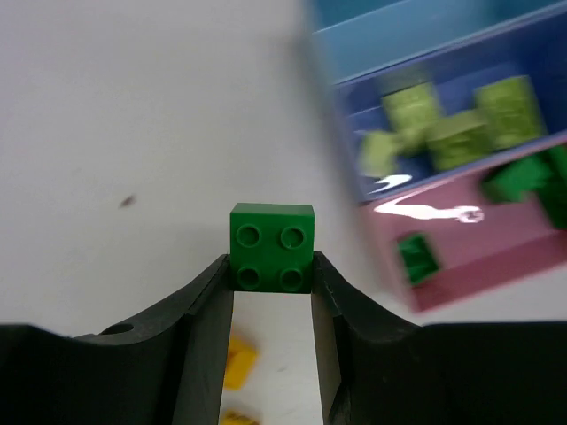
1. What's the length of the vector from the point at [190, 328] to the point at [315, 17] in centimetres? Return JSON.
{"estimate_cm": 26.9}
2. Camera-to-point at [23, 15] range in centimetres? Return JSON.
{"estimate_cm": 29.4}
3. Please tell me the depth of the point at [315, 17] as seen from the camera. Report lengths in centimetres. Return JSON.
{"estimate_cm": 27.2}
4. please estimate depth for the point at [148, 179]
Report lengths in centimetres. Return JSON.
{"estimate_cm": 28.9}
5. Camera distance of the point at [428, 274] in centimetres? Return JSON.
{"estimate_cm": 26.4}
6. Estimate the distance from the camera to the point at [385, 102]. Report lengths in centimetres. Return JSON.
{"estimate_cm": 26.3}
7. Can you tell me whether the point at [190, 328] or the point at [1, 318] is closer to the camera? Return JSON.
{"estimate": "point at [190, 328]"}
